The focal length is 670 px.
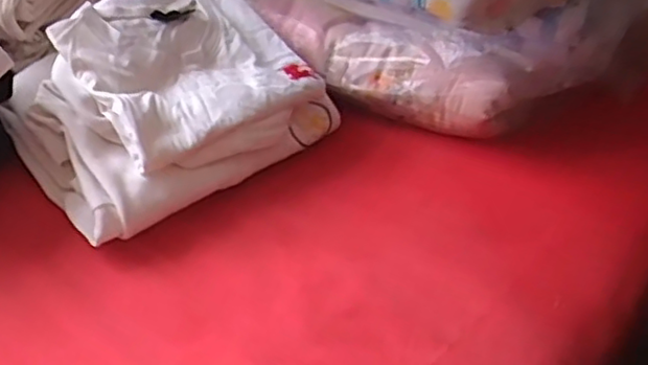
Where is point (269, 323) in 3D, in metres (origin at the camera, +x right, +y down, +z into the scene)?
(-0.053, 0.122, 0.613)

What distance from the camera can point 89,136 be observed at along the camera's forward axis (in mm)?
649

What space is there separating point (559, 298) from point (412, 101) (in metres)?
0.233

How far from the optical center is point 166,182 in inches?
25.65

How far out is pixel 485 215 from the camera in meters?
0.738

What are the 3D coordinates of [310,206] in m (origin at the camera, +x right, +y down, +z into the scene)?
(-0.018, 0.023, 0.703)

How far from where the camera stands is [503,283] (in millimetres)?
690

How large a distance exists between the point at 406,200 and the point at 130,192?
11.14 inches

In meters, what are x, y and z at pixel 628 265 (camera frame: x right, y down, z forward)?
(0.273, 0.071, 0.739)

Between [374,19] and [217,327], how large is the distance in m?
0.419

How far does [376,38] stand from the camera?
779 millimetres

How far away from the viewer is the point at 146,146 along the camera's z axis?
0.636m

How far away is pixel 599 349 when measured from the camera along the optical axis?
674 millimetres

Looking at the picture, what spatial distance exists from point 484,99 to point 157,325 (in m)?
0.394

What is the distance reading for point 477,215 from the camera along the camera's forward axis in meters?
0.736

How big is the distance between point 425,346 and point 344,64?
12.66 inches

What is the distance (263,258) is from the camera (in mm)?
650
